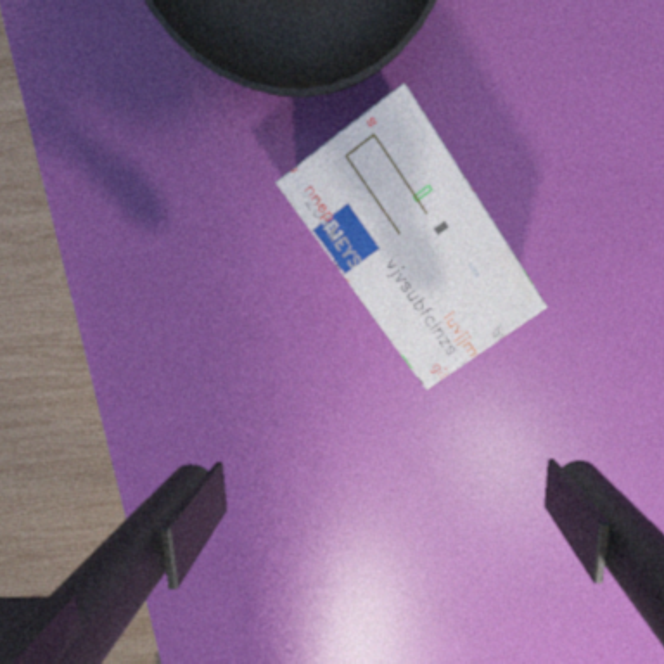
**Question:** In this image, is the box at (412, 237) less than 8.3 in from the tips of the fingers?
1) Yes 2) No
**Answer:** 1

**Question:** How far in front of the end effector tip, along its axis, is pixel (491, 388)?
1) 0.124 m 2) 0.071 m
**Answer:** 1

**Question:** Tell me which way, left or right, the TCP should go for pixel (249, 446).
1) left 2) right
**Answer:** 1

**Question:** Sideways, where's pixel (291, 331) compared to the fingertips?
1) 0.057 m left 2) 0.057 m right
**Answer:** 1

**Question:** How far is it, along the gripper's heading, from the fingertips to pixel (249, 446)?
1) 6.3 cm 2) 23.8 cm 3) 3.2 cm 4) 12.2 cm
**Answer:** 4

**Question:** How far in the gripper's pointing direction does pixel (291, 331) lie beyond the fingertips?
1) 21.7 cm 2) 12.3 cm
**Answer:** 2

